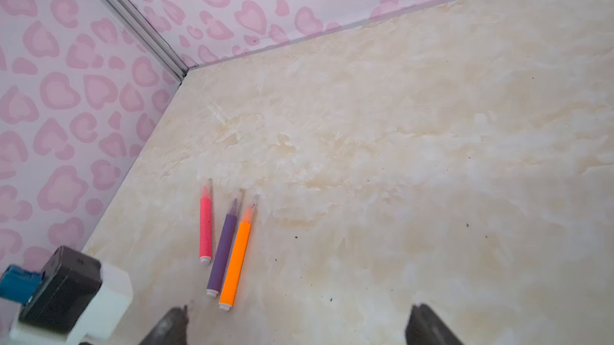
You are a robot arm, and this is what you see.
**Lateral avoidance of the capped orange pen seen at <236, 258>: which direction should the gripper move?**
right

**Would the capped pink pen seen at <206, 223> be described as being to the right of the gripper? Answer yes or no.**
no

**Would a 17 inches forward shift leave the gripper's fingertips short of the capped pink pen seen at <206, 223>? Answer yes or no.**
no

